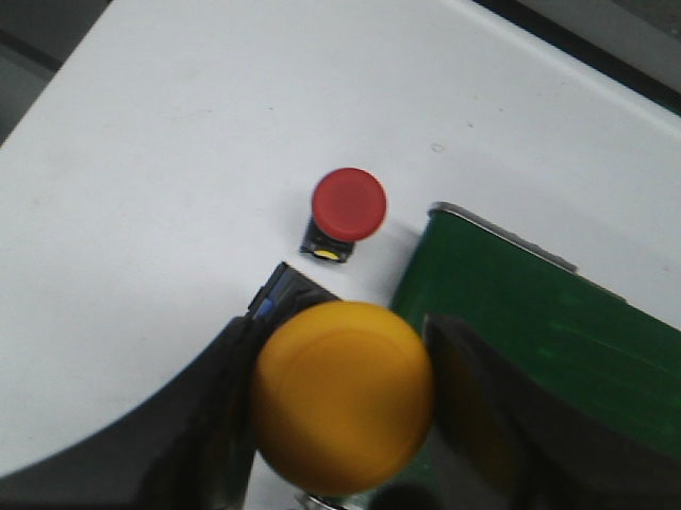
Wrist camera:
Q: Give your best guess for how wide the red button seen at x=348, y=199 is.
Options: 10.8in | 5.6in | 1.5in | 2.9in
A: 1.5in
